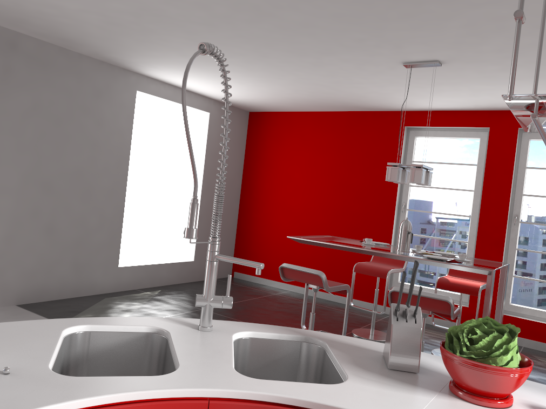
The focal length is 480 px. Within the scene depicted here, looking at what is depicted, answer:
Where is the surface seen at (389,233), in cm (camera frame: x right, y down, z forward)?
(149, 38, 614)

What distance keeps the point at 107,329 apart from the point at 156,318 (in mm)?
190

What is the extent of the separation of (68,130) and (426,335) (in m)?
4.41

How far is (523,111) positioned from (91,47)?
448cm

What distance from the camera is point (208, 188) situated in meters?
6.86

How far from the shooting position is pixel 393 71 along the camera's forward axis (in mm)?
4396

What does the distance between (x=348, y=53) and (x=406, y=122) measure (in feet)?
7.69

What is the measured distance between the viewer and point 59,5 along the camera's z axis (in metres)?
3.62

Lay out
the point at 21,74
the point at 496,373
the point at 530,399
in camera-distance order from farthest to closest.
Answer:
1. the point at 21,74
2. the point at 530,399
3. the point at 496,373

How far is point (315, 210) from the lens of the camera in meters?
6.75

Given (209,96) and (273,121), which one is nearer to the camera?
(209,96)

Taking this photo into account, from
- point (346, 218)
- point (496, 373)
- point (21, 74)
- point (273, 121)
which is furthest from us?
point (273, 121)

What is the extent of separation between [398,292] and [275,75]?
2.84 meters

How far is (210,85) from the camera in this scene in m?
5.86

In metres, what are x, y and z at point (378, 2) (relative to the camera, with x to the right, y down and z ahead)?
(0.65, -1.24, 2.95)

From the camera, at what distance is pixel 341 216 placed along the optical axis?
652cm

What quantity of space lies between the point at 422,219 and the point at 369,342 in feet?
15.2

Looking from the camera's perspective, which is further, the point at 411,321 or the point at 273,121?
the point at 273,121

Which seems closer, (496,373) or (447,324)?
(496,373)

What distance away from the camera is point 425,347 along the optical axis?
15.7 feet

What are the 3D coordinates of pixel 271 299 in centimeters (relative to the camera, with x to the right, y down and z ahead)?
(-2, 123, 623)

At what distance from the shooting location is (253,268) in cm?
729

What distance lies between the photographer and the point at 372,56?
4018 millimetres
